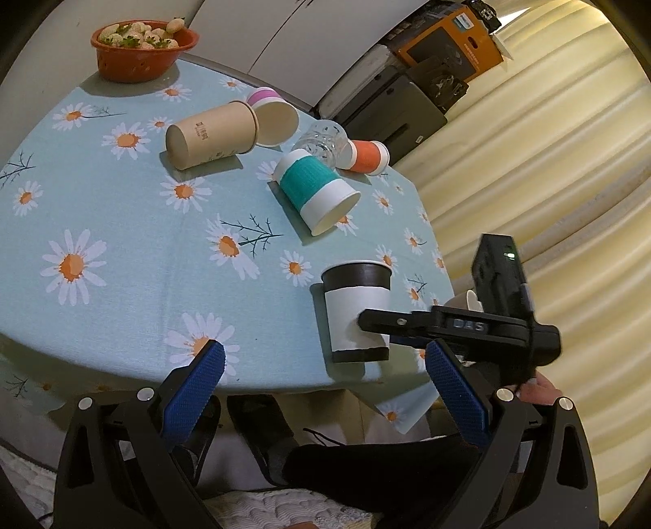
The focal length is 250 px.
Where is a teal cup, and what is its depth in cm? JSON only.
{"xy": [315, 191], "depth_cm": 25.9}
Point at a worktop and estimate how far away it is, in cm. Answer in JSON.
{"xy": [121, 227], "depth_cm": 15.7}
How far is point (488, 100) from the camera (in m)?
0.847
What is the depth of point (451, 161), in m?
1.049
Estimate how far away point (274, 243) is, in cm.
26.1
